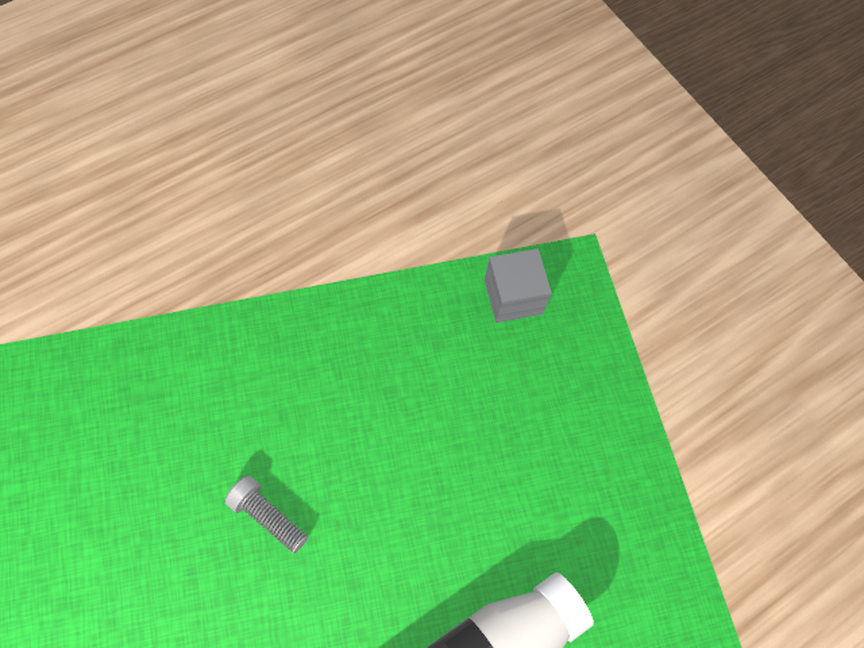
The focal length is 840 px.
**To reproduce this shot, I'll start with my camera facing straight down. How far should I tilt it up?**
24°

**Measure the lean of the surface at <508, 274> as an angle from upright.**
90°

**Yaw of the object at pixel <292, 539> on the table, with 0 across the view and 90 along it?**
39°

